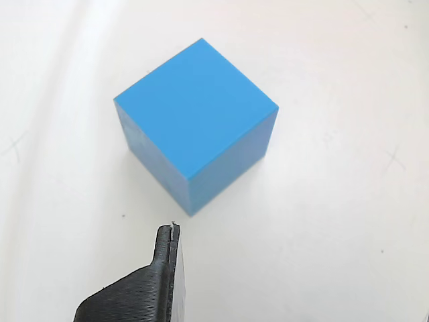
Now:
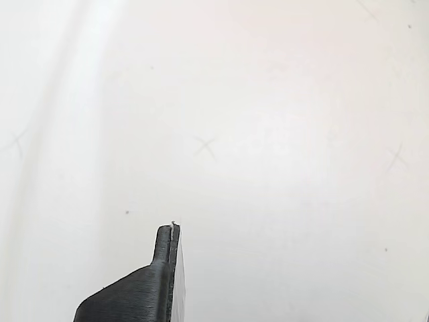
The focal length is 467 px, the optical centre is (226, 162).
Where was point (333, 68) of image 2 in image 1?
[329, 70]
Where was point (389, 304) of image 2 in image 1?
[386, 306]
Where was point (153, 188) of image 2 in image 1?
[150, 192]
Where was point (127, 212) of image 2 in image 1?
[123, 216]
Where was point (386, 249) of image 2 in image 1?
[383, 251]
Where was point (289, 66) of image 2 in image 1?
[285, 69]
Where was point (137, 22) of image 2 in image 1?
[133, 26]
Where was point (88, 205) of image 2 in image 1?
[85, 209]
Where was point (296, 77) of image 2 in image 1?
[292, 80]
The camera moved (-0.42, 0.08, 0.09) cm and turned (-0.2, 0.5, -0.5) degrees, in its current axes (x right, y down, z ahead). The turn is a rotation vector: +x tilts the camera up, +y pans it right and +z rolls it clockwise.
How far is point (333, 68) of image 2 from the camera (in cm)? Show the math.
Same point in image 1: (329, 70)
Lens distortion: too large to triangulate
Depth by eye ≈ 27.2 cm
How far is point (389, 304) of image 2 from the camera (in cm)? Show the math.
Same point in image 1: (386, 306)
Lens distortion: too large to triangulate
Depth by eye ≈ 21.7 cm
